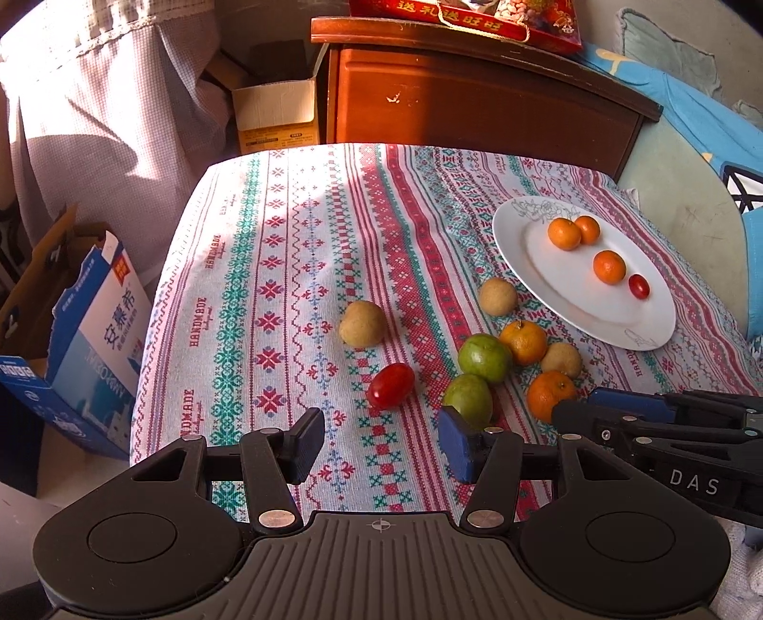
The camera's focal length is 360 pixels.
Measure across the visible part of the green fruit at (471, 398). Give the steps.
Physical span ≈ 3.0 cm
Edges: (450, 381), (492, 415)
Apparent span = √((492 - 450)² + (415 - 381)²) = 54 px
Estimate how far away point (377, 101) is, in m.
0.35
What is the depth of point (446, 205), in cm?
33.2
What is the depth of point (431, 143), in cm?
40.1
